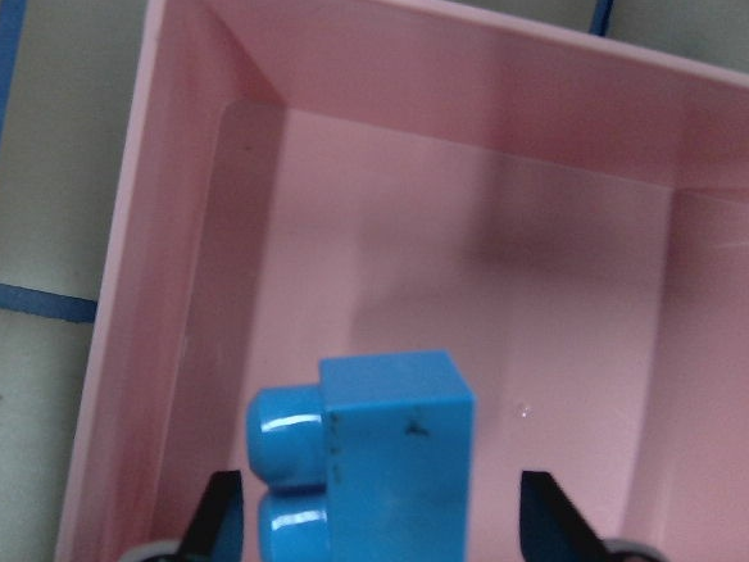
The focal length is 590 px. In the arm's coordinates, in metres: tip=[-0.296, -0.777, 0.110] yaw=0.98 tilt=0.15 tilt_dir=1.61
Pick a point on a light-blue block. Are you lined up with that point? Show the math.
Light-blue block: at (359, 454)
Spot straight below the gripper: (386, 486)
Offset right in the image ≈ -0.008 m
Offset up in the image ≈ 0.009 m
Image right, in the arm's axes = (cos(yaw), sin(yaw)) = (cos(0.98), sin(0.98)) = (0.557, 0.830)
Image up, in the arm's axes = (-sin(yaw), cos(yaw)) = (-0.830, 0.557)
Move = offset right × image right + offset up × image up = -0.008 × (0.557, 0.830) + 0.009 × (-0.830, 0.557) = (-0.012, -0.002) m
New position = tip + move = (-0.296, -0.777) + (-0.012, -0.002) = (-0.308, -0.779) m
Length of the move = √((-0.012)² + (-0.002)²) = 0.012 m
Lined up (within 0.02 m)? 0.012 < 0.02, so yes
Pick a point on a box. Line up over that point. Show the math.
Box: at (368, 168)
Spot straight below the gripper: (386, 486)
Offset right in the image ≈ 0.012 m (measured in the arm's xy plane; from this camera angle, the point appears left of the landing spot)
Offset up in the image ≈ 0.103 m
Image right, in the arm's axes = (cos(yaw), sin(yaw)) = (cos(0.98), sin(0.98)) = (0.557, 0.830)
Image up, in the arm's axes = (-sin(yaw), cos(yaw)) = (-0.830, 0.557)
Move = offset right × image right + offset up × image up = 0.012 × (0.557, 0.830) + 0.103 × (-0.830, 0.557) = (-0.079, 0.067) m
New position = tip + move = (-0.296, -0.777) + (-0.079, 0.067) = (-0.375, -0.710) m
Length of the move = √((-0.079)² + 0.067²) = 0.104 m
Lined up before the move (within 0.02 m)? 0.104 ≥ 0.02, so no
